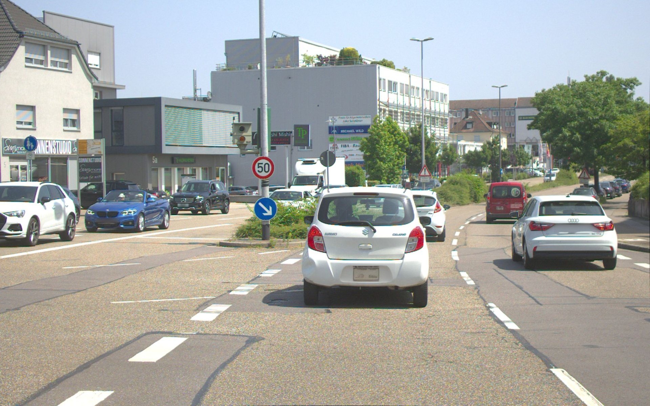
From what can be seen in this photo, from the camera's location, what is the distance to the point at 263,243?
93.5 feet

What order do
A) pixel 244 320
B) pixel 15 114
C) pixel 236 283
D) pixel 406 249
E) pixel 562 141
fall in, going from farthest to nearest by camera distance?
pixel 562 141 > pixel 15 114 > pixel 236 283 > pixel 406 249 > pixel 244 320

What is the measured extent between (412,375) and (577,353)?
215 cm

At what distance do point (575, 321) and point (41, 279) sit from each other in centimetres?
895

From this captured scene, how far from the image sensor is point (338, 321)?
1321 cm

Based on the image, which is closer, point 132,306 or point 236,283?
point 132,306

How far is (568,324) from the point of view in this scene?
13087 mm

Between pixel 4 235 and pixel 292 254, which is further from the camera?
pixel 4 235

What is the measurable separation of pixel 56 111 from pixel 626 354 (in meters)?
58.2

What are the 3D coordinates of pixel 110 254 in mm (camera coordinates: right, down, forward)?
(-4664, 1206, 25492)

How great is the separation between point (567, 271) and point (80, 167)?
50.7m

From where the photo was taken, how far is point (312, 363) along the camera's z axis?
33.3ft

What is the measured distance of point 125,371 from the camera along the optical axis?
9.55 m

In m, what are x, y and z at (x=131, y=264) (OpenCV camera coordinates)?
(-3.62, 1.24, 21.97)

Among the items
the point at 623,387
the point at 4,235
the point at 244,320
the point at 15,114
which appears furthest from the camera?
the point at 15,114

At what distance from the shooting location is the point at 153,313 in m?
13.9

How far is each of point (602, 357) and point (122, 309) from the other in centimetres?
606

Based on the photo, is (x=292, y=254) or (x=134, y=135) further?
(x=134, y=135)

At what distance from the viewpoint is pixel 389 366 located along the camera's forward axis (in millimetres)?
10089

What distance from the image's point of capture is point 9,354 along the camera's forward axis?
1039cm

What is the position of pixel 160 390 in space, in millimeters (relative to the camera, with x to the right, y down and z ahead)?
(-1221, 1433, 8733)

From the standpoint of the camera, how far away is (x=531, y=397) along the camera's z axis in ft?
28.5

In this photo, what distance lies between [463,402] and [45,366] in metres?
3.65
